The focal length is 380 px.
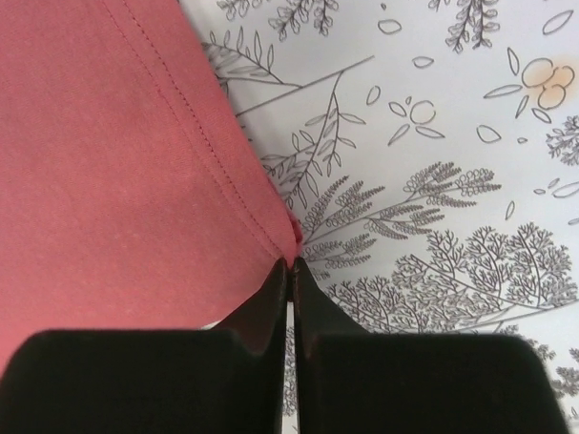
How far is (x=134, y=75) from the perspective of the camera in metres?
0.122

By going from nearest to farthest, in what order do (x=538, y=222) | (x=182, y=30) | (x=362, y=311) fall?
(x=182, y=30) < (x=538, y=222) < (x=362, y=311)

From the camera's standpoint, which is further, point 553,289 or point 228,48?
point 553,289

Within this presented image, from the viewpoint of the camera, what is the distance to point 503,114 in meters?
0.123

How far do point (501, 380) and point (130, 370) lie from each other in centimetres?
3.1

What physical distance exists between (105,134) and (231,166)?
4.5 centimetres

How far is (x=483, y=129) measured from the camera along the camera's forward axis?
0.126 m

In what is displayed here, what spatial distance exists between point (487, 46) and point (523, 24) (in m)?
0.011

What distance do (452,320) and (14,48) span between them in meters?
0.191

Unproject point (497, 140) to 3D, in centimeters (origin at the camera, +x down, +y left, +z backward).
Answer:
(-2.6, -7.1, -12.7)

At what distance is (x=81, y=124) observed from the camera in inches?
5.08

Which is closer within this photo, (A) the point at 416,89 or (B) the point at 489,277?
(A) the point at 416,89

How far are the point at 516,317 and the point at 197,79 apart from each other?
15.9 cm

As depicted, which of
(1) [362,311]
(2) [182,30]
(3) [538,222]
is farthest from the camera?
(1) [362,311]

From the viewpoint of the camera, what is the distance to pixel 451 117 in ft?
0.408

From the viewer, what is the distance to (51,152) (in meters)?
0.134

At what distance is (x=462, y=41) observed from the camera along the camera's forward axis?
0.376 feet

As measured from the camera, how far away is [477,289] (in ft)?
0.504

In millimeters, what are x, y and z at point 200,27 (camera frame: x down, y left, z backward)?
(-59, 28, -117)

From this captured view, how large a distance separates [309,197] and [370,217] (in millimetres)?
24

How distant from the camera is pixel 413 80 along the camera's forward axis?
0.394 ft

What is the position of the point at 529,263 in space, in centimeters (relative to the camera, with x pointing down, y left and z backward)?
(1.9, -9.6, -14.7)
